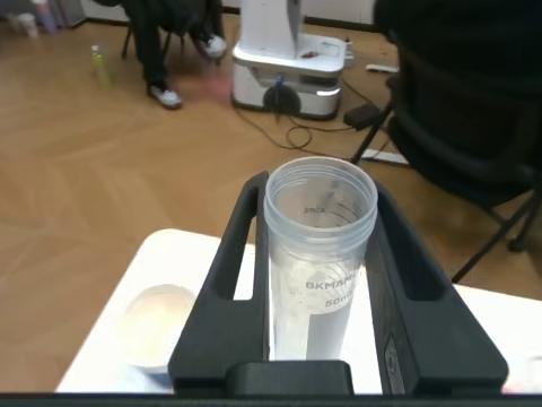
(1) Where along the depth axis is point (x=353, y=35), counting from the camera? No need to be exact.
Solution: about 2.8 meters
(2) Please verify whether the lens is less than 4 meters from point (x=254, y=95).
Solution: yes
(3) Distance of point (x=34, y=211) from the lens? No need to be exact.
Solution: about 1.4 meters
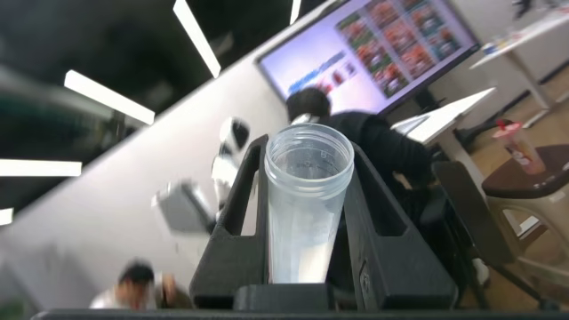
(4) Where along the depth axis is point (x=178, y=244), counting from the camera? No need to be exact.
Solution: about 1.7 meters
(5) Please verify whether the lens is less than 1 meter from point (x=39, y=269).
Solution: no
(6) Distance of point (x=500, y=65) from the lens? No need to be exact.
Solution: about 3.1 meters
